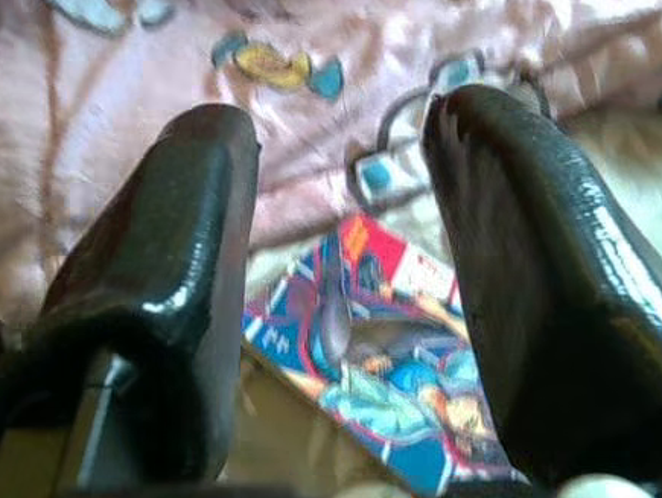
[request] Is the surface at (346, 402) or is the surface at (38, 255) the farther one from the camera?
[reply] The surface at (38, 255)
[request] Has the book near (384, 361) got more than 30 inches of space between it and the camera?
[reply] No
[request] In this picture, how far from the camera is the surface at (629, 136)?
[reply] 23.0 inches
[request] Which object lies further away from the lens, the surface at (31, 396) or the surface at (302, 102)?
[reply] The surface at (302, 102)
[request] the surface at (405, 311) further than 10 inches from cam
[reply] Yes
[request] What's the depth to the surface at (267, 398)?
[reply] 16.3 inches
